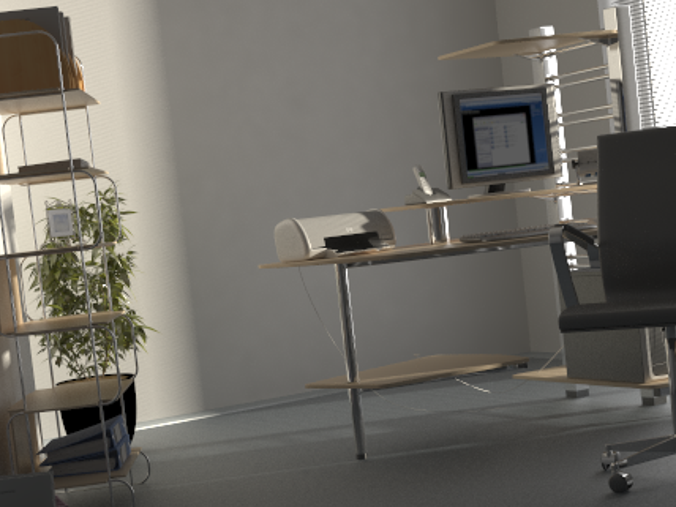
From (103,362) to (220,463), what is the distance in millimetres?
839

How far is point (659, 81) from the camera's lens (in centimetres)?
680

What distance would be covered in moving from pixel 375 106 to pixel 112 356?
1877mm

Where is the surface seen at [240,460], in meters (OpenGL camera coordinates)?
(-0.37, -0.79, -5.29)

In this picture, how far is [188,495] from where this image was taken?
15.5 feet

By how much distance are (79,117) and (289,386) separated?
165cm

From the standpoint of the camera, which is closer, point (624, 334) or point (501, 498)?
point (501, 498)

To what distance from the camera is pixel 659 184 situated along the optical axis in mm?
4403

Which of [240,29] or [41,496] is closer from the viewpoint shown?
[41,496]

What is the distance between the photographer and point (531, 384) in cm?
651

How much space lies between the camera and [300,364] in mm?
6882

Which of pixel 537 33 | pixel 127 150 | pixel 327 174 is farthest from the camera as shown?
pixel 327 174

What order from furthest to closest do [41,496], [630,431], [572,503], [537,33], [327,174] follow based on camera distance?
[327,174] → [537,33] → [630,431] → [572,503] → [41,496]

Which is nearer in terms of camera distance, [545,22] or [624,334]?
[624,334]

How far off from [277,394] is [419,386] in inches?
27.6

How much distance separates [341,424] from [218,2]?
7.08ft

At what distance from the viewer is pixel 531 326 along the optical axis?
24.8ft

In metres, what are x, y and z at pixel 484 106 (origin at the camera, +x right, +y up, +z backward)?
(0.57, 0.57, -5.48)

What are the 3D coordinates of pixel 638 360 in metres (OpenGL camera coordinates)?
(1.12, -0.40, -5.23)

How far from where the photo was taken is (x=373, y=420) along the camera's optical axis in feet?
19.4

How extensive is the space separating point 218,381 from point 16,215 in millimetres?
1250

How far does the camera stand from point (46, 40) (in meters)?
4.57

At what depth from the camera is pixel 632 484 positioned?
13.4ft
